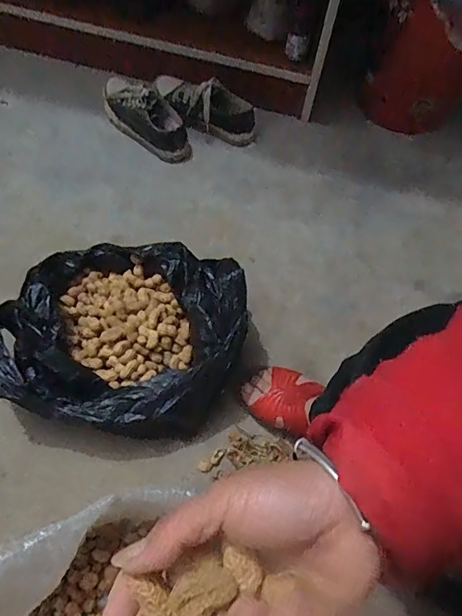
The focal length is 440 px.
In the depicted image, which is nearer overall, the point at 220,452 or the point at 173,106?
the point at 220,452

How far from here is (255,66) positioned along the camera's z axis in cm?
81.1

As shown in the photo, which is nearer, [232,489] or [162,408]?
[232,489]

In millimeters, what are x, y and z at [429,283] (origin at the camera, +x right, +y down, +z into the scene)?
(329, -41, 732)

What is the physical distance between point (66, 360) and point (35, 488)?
17.8 cm

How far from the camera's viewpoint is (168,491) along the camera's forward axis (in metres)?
0.463

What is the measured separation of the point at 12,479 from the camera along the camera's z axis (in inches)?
22.89

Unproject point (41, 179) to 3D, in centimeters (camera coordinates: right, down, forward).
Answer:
(-33.9, -22.9, 79.2)

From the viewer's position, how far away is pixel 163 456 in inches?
23.58

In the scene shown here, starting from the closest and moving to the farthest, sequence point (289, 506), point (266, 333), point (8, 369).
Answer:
1. point (289, 506)
2. point (8, 369)
3. point (266, 333)

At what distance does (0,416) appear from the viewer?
61.2cm

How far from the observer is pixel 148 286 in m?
0.639

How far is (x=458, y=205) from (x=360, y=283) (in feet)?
0.937

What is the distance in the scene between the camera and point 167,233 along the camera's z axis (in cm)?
74.4

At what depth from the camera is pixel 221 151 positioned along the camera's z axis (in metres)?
0.832

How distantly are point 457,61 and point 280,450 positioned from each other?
719 mm

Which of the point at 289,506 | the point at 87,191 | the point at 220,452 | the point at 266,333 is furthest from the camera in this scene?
the point at 87,191

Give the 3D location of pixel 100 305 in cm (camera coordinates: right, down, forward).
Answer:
(-18.9, -0.4, 64.3)

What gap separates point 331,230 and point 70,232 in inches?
17.48

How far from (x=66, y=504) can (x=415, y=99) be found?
95.9cm

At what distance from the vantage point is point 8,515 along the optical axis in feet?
1.832

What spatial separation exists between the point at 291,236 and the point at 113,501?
1.646 ft
